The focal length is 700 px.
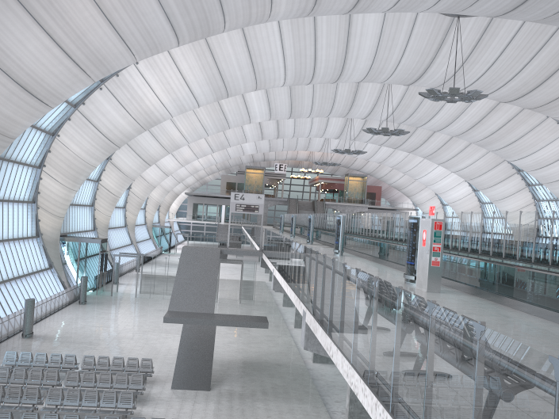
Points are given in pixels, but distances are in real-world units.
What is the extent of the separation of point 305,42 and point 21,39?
69.9 feet

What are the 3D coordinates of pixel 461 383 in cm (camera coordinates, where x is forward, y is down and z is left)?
(416, 104, -108)

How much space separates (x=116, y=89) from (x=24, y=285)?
12.8 metres

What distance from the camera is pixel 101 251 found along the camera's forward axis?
171 ft

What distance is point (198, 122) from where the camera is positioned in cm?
6342

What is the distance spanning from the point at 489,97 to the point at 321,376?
29963mm

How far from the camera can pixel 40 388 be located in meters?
23.2

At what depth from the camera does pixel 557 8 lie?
31635 millimetres

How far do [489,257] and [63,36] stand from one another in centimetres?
1745

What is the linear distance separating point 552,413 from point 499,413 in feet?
1.93

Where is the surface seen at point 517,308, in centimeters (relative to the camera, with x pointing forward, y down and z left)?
(1457, 207, -496)

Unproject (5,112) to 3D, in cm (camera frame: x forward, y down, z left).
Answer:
(2818, -385, 1088)

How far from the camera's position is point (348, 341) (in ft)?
26.5

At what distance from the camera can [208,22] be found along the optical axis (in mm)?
29670

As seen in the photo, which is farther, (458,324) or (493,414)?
(458,324)

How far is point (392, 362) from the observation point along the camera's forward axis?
5.92 metres

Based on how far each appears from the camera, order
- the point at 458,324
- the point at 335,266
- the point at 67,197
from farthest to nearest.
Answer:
the point at 67,197 → the point at 335,266 → the point at 458,324

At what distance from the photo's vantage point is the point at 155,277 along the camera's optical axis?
51.6 m

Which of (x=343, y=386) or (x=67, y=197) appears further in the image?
(x=67, y=197)

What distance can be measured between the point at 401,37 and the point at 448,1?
12095 millimetres

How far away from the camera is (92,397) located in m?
21.9

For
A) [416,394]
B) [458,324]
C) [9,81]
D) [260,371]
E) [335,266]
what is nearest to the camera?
[458,324]

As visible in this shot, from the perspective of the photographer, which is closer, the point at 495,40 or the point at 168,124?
the point at 495,40
